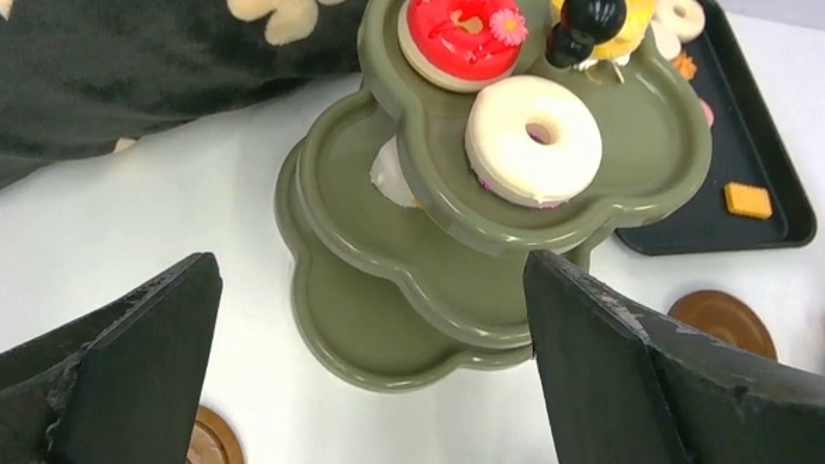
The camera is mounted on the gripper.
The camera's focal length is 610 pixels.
Prompt: Centring the brown saucer seen at 710,311 horizontally in the frame: does it need to travel right or left?
Response: left

Prompt: To get to the brown saucer seen at 710,311, does the white donut seen at 533,135 need to travel up or down in the frame?
Response: down

Prompt: Judging by the image, which way, down or up, should the white donut seen at 533,135 go to reach the red donut seen at 463,27?
Response: up

Prompt: When the brown saucer seen at 710,311 is moved to the red donut seen at 463,27, does it go right or left in the photo?
Response: left

Prompt: Taking the brown saucer seen at 710,311 as the fixed target, in which direction, right or left, must the white donut seen at 533,135 travel within the frame?
Response: right

